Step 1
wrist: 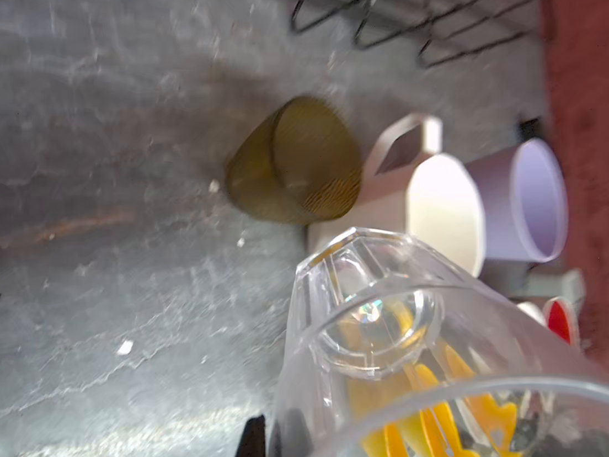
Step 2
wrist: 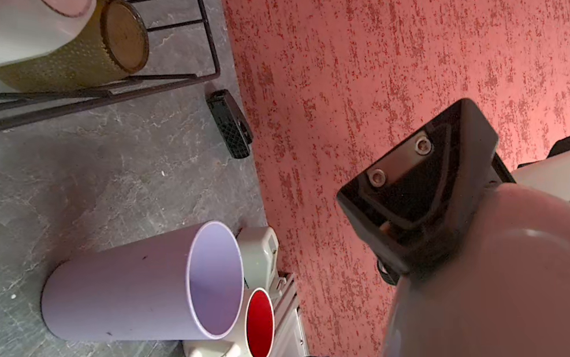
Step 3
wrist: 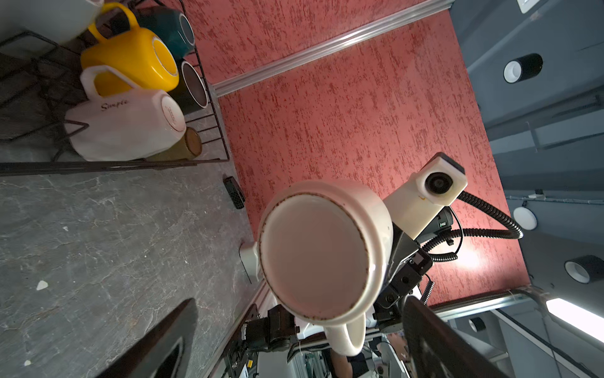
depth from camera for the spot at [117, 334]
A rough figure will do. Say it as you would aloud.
two hundred seventy-five millimetres
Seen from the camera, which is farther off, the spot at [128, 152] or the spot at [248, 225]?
the spot at [248, 225]
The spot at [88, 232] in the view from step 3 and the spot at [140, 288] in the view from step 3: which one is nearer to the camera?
the spot at [88, 232] in the view from step 3
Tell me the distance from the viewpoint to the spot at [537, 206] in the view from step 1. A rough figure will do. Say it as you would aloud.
three hundred thirty-three millimetres
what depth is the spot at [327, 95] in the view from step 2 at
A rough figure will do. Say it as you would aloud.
seven hundred seventy-seven millimetres
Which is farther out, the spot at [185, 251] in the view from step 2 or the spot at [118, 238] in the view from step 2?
the spot at [118, 238] in the view from step 2
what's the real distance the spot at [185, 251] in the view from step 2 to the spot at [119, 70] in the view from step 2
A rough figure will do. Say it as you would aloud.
one hundred thirty-one millimetres
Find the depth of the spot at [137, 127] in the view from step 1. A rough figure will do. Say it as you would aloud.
two hundred thirty-six millimetres
